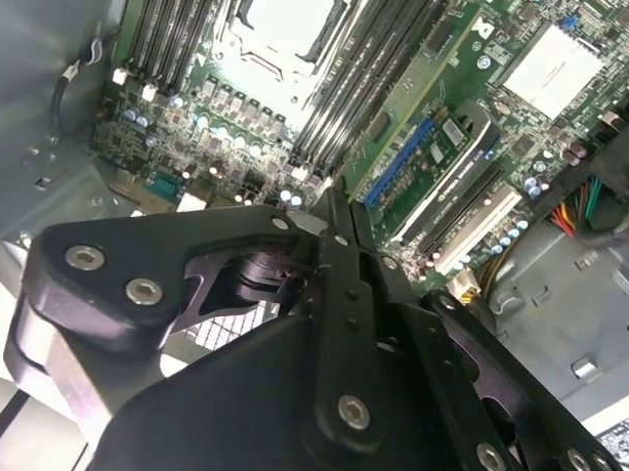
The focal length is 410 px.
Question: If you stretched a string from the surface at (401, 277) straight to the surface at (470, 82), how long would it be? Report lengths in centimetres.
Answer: 19.5 centimetres.

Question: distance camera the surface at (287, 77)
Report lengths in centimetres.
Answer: 26.6 centimetres.

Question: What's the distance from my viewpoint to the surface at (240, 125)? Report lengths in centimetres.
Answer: 29.0 centimetres.

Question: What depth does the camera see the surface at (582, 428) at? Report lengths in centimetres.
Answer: 9.2 centimetres.

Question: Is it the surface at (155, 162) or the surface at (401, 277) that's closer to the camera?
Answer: The surface at (401, 277).

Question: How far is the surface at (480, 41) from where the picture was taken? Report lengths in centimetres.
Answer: 25.0 centimetres.

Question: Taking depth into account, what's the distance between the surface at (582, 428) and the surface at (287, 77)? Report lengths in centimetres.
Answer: 24.2 centimetres.

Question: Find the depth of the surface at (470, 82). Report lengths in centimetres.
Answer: 26.4 centimetres.

